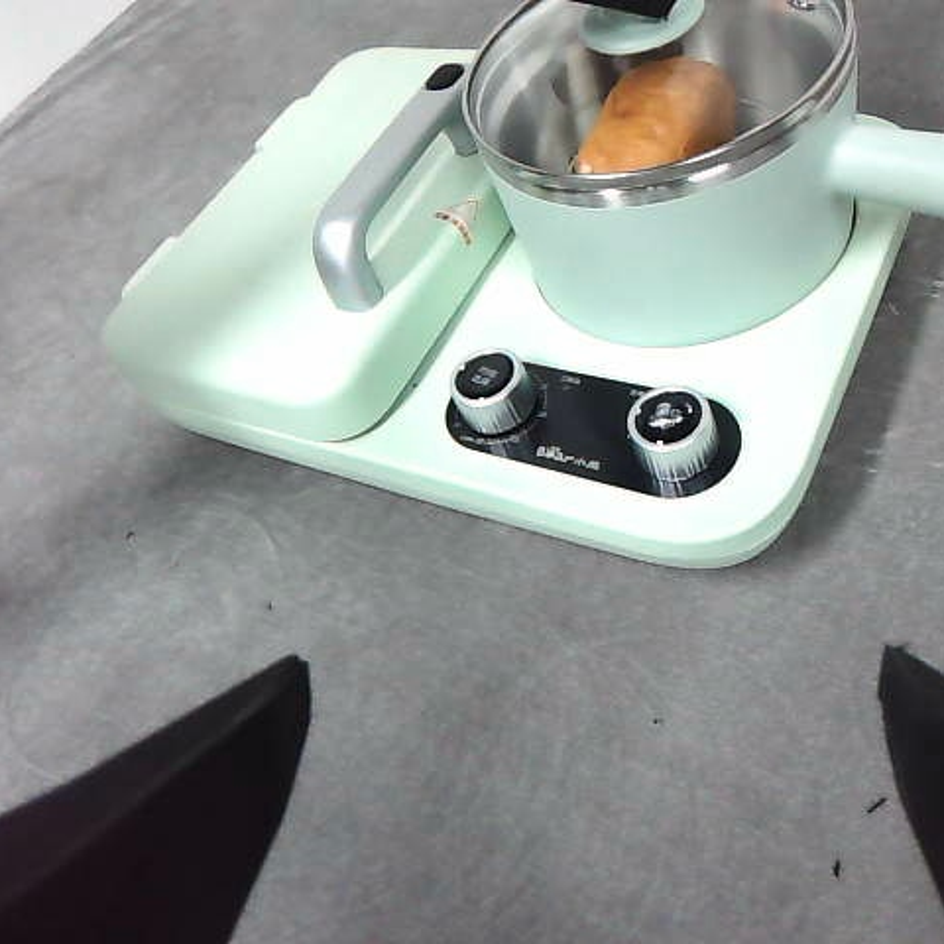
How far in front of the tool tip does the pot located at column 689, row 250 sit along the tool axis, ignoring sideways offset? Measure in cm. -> About 24.8 cm
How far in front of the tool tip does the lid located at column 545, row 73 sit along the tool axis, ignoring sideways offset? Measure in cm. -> About 31.8 cm
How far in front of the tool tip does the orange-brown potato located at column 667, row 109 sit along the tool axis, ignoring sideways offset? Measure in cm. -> About 26.9 cm
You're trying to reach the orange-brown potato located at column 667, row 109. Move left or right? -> Right
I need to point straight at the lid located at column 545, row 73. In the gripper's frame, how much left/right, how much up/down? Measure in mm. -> Left 21 mm, up 93 mm
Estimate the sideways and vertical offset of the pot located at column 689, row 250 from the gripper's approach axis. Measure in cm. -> Right 3.7 cm, up 2.7 cm
